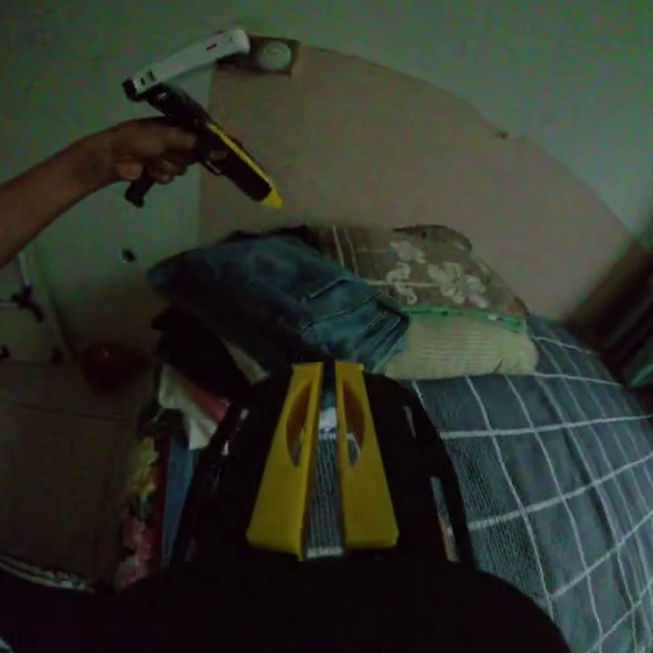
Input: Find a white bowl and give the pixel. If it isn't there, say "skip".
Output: skip
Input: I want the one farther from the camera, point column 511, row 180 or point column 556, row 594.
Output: point column 511, row 180
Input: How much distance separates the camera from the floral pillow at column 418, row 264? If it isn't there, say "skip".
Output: roughly 83 cm
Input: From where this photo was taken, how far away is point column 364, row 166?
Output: roughly 90 cm
